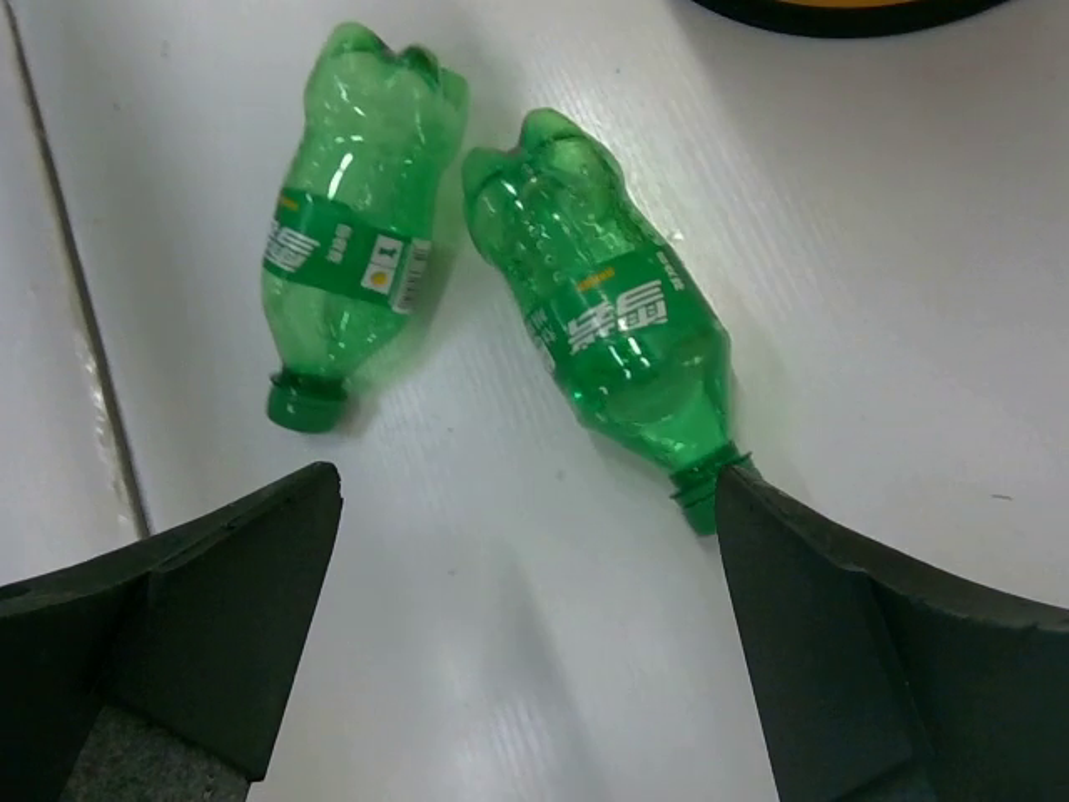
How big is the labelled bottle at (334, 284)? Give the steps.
Real size ≈ 15.5 cm
Opposite edges: (294, 428), (401, 50)
Apparent size = √((401 - 294)² + (428 - 50)²) = 393 px
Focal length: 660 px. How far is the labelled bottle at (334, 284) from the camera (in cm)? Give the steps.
Depth = focal length × real size / apparent size = 660 × 15.5 / 393 = 26.0 cm
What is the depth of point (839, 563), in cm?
8.8
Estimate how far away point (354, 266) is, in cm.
24.9
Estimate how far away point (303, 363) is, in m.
0.27
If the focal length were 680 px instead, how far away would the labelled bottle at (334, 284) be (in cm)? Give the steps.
Depth = focal length × real size / apparent size = 680 × 15.5 / 393 = 26.8 cm
